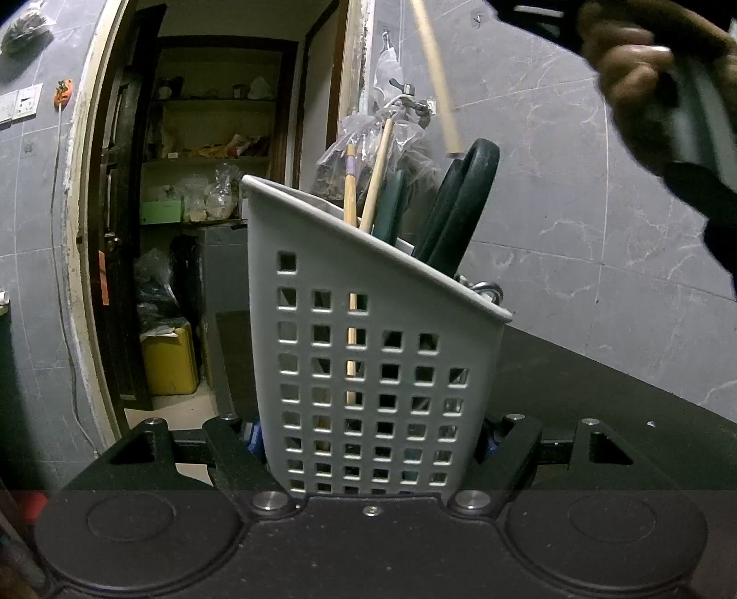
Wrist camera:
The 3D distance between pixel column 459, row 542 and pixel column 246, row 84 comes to 2337mm.
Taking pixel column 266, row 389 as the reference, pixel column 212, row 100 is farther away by 1479mm.
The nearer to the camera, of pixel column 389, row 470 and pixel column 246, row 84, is pixel column 389, row 470.
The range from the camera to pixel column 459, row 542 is 48mm.
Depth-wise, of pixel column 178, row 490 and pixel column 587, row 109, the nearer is pixel column 178, row 490.
